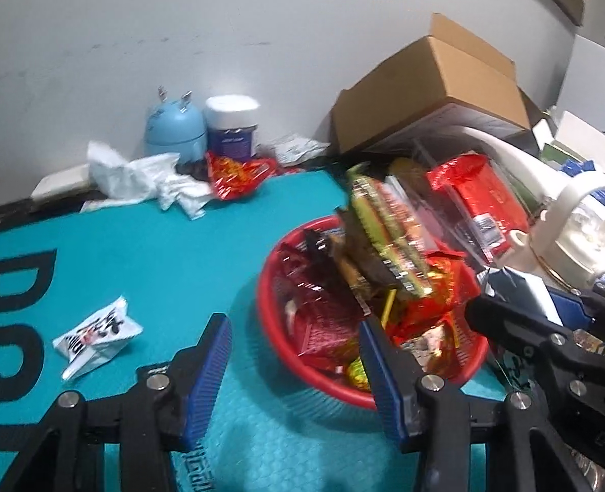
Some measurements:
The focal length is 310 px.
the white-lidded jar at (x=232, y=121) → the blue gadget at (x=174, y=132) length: 3.1 inches.
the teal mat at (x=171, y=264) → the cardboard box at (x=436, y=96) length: 13.1 inches.
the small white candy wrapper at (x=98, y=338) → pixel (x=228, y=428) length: 4.5 inches.
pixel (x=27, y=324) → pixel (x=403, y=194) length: 14.3 inches.
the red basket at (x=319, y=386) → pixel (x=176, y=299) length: 6.1 inches.
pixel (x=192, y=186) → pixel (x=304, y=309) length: 8.2 inches.
